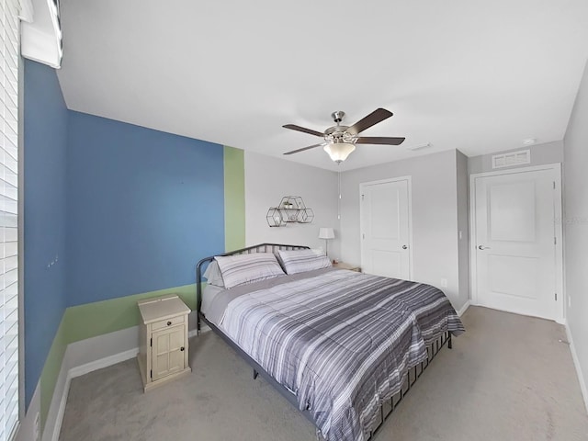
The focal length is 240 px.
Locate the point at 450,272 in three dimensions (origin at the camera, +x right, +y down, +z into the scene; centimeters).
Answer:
(231, 77, 353)

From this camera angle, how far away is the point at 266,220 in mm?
3748

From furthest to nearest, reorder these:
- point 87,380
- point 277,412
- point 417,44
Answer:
point 87,380, point 277,412, point 417,44

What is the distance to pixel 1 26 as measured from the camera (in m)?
0.81

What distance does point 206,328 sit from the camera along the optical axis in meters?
3.01

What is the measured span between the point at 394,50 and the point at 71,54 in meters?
2.03

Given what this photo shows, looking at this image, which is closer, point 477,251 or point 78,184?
point 78,184

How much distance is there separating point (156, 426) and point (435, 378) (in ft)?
7.52

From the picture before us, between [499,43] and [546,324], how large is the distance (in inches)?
144

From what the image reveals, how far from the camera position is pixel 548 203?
3277 mm

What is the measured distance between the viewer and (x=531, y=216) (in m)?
3.40

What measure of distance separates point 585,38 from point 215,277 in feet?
11.3

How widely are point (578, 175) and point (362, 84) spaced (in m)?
2.15

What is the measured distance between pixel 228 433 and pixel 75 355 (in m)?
1.71

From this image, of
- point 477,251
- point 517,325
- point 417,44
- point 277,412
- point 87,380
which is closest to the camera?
point 417,44

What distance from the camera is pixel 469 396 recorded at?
6.36 ft

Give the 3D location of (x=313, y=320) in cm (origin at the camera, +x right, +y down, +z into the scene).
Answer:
(15, 76, 183)

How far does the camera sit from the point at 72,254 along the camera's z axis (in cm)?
223

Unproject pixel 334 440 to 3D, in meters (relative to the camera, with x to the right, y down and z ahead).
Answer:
(0.21, 1.14, 1.24)

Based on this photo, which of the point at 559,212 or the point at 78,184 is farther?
the point at 559,212

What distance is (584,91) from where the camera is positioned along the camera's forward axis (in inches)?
67.1

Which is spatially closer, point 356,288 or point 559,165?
point 356,288

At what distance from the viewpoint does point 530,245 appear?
341 cm
